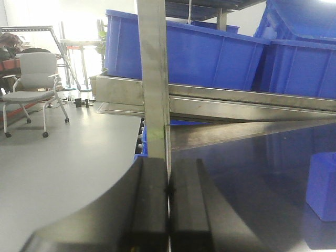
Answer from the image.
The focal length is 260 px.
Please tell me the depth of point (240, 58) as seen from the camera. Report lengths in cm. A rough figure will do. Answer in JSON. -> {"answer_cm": 76}
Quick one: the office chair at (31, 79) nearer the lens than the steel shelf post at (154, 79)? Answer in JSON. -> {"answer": false}
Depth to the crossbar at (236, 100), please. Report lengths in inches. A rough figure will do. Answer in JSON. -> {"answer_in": 28}
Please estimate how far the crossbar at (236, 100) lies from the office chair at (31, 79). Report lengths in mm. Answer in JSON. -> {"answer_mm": 2547}
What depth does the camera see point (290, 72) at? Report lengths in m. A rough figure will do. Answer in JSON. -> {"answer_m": 0.72}
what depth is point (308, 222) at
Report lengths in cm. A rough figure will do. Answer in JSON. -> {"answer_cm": 32}
